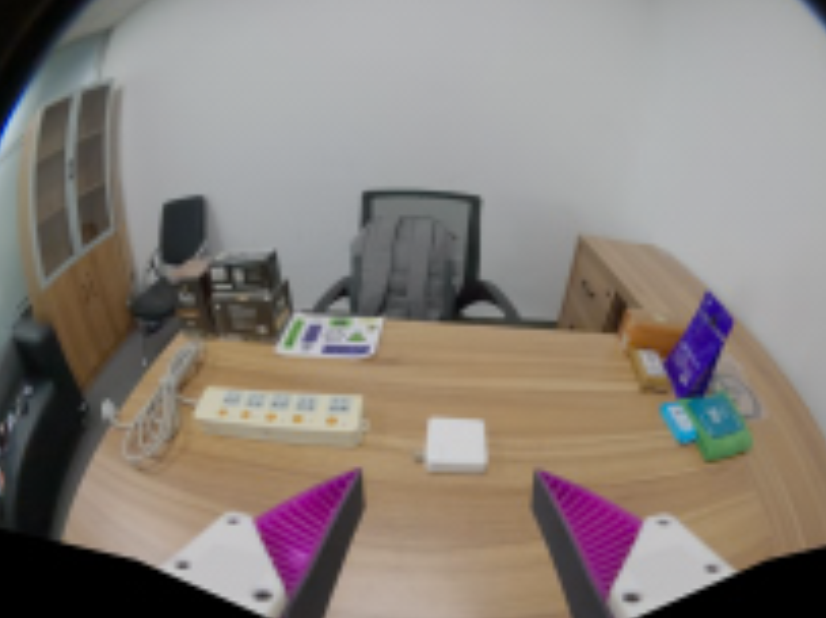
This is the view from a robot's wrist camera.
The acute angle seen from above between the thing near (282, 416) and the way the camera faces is 90 degrees.
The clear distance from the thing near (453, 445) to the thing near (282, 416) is 8.2cm.
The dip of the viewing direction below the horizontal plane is 31 degrees.
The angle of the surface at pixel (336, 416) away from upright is 88 degrees.
